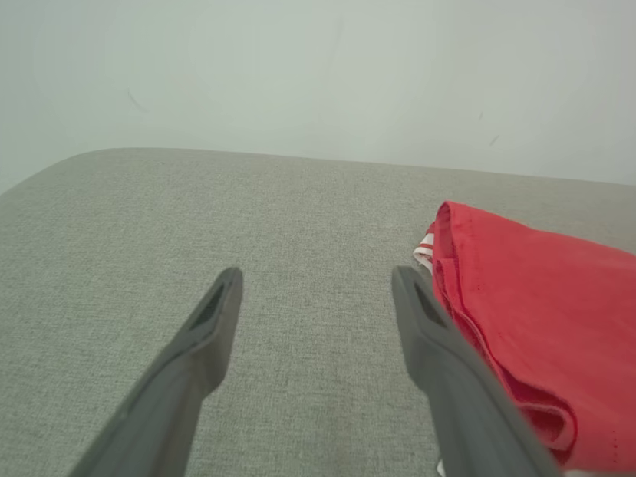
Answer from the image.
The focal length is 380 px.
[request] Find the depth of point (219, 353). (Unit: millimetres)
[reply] 84
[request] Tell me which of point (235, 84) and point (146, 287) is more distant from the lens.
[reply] point (235, 84)
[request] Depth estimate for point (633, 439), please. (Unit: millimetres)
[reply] 113
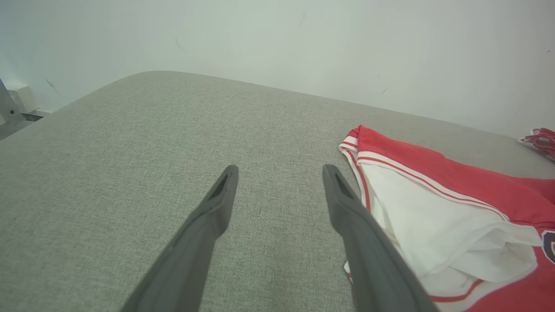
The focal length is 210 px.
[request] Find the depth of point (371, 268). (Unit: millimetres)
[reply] 63
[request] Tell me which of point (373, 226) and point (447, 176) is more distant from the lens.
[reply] point (447, 176)
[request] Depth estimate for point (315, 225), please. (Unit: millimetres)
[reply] 189
